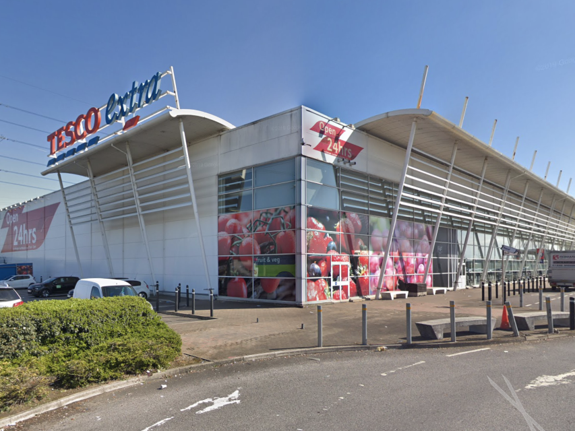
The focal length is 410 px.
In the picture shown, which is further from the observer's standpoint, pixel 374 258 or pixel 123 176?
pixel 123 176

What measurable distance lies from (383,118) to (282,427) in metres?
19.7

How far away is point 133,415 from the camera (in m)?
5.66

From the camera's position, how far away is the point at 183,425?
5.20 m

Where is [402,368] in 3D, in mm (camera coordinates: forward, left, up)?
(7868, -2225, -2956)

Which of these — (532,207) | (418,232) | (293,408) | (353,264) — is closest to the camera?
(293,408)

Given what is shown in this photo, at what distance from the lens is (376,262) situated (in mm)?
24690

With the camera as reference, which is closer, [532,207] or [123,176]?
[123,176]

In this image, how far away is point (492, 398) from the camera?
19.4 feet

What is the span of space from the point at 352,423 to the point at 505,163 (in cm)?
3123

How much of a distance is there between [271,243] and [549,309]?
1289 centimetres

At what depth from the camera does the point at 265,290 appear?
21321 millimetres

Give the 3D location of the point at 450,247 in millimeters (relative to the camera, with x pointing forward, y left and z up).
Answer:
(32622, -13091, -2564)

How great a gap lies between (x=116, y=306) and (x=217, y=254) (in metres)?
15.4

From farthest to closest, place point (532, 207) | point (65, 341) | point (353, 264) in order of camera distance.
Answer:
1. point (532, 207)
2. point (353, 264)
3. point (65, 341)

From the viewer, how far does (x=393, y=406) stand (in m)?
5.68

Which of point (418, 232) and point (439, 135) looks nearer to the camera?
point (439, 135)

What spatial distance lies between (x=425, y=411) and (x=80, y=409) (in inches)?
190

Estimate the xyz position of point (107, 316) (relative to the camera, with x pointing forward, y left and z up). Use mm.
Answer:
(8463, 3656, -2048)

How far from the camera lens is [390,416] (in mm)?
5309

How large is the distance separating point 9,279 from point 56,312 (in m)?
33.9

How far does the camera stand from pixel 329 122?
71.4ft

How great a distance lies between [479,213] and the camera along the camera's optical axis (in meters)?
30.1
